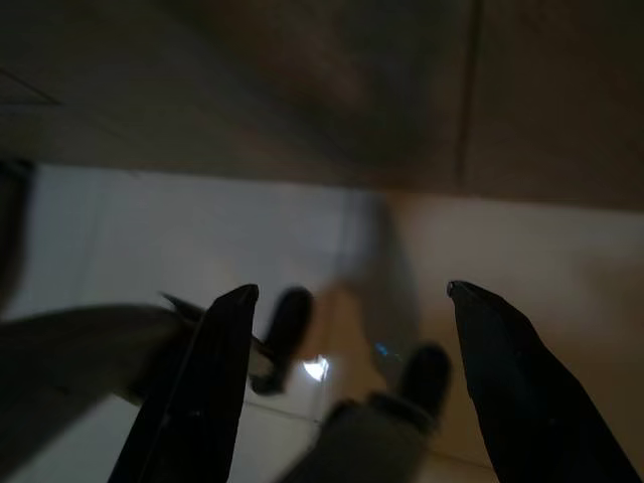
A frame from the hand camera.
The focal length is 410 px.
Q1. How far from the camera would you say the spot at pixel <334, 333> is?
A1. 0.677m or so.

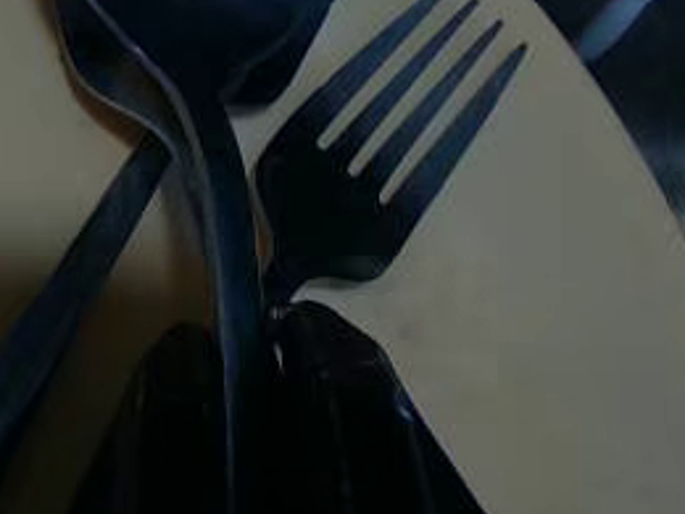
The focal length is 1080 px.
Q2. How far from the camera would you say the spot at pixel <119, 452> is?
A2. 0.080m or so.

